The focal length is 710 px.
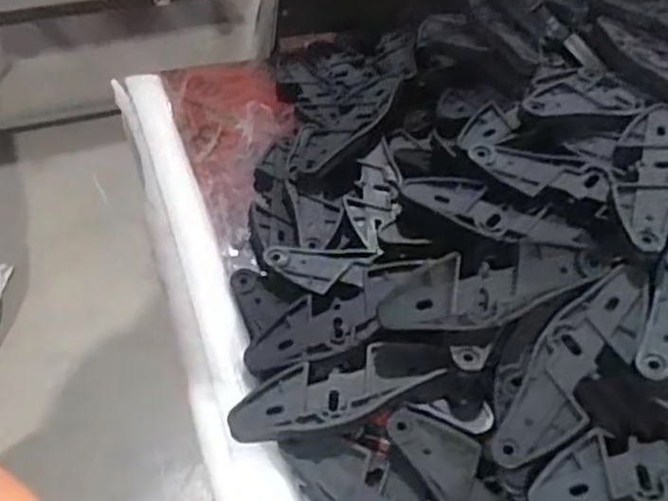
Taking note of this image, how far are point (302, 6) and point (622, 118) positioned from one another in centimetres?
31.8

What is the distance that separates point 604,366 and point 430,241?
111 millimetres

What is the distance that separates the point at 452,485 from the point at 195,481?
841mm

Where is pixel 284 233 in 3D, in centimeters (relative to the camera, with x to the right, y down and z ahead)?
(-3.4, -1.2, 48.1)

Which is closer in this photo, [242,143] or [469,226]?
[469,226]

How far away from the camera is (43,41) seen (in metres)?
1.75

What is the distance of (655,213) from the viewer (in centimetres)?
40.4

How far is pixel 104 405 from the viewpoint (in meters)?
1.16

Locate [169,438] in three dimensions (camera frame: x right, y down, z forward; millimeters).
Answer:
(-271, 304, 1156)

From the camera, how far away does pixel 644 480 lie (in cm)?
35.8

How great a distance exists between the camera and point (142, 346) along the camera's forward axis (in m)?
1.21

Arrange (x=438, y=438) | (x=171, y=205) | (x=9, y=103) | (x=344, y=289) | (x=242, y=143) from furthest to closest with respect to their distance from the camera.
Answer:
1. (x=9, y=103)
2. (x=242, y=143)
3. (x=171, y=205)
4. (x=344, y=289)
5. (x=438, y=438)

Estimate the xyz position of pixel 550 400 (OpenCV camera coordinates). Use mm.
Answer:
(108, 75, 375)

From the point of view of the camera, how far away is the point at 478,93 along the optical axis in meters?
0.52

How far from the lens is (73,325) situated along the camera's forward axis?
123.5 cm

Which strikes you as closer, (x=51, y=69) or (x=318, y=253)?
(x=318, y=253)

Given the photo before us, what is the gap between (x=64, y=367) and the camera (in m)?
1.14

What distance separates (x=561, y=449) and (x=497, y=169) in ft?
0.53

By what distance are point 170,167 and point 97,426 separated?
2.518 feet

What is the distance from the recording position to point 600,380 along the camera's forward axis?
376mm

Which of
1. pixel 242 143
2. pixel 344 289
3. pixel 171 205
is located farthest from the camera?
pixel 242 143
